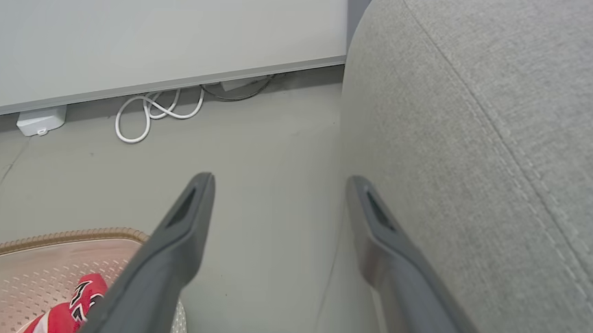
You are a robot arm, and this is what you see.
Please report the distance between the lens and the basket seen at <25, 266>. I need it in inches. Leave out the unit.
14.4
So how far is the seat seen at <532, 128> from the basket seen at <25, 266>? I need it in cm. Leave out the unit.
49.1
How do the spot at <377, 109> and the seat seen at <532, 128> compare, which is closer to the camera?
seat seen at <532, 128>
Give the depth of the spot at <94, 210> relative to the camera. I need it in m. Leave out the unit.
0.574
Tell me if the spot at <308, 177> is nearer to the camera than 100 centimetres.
yes
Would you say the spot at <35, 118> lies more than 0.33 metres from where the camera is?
yes
